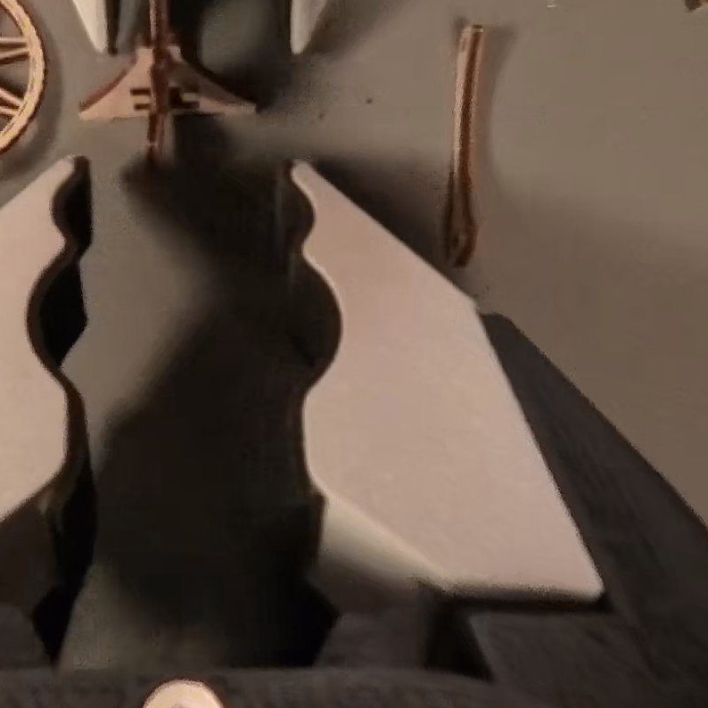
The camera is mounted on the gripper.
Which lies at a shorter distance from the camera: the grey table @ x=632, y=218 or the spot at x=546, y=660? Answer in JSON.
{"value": "spot at x=546, y=660"}
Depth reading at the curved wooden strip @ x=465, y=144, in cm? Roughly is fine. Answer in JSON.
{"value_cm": 16}
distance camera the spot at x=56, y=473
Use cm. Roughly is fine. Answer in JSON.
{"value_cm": 7}
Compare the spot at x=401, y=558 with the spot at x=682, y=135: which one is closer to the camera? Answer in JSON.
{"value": "spot at x=401, y=558"}
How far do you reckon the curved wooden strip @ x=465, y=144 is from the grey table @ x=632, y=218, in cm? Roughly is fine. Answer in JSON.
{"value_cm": 4}
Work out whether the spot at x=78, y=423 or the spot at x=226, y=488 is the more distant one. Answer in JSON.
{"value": "spot at x=226, y=488"}
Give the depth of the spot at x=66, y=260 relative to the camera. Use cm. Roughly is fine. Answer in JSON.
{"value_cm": 10}
